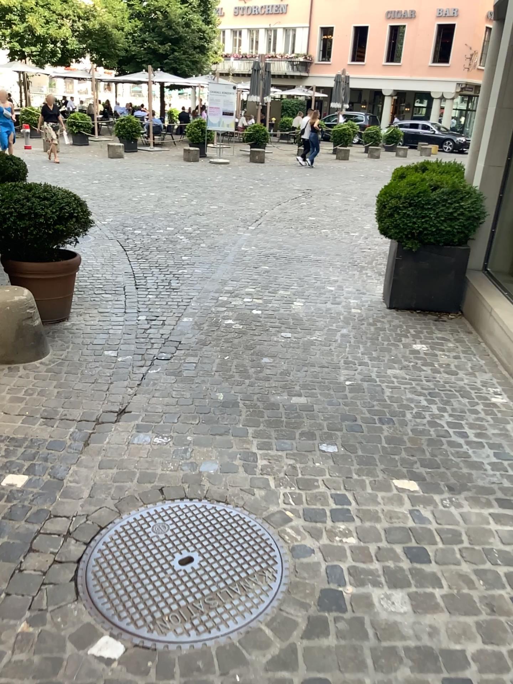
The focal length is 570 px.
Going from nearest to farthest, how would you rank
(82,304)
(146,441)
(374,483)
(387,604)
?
1. (387,604)
2. (374,483)
3. (146,441)
4. (82,304)

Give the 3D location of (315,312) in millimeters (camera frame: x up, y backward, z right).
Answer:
(184, -4785, 504)

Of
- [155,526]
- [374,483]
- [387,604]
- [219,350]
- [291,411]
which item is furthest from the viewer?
[219,350]

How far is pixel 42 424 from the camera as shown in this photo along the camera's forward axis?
285 cm

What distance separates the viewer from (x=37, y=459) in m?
2.56

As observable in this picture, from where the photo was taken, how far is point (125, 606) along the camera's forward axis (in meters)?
1.81

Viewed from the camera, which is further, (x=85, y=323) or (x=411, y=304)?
(x=411, y=304)

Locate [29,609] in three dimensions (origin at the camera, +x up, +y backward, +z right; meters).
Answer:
(-0.86, -1.78, -0.71)

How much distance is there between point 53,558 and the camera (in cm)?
200

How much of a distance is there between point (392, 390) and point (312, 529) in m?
1.43

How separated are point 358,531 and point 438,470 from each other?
24.7 inches

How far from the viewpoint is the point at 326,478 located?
255 centimetres

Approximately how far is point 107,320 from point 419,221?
8.70 ft

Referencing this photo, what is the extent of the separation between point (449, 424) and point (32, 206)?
3.03m

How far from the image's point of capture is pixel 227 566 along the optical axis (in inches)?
79.1

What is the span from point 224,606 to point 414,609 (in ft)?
2.02

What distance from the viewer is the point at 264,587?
1.92 metres

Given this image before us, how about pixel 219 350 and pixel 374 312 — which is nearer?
pixel 219 350

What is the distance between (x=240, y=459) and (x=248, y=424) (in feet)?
1.09

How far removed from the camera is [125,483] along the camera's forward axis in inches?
96.2

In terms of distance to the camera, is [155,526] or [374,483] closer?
[155,526]

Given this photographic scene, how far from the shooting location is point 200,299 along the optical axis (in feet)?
16.3

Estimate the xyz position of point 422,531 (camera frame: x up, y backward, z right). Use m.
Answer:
(-0.76, -2.20, 0.65)
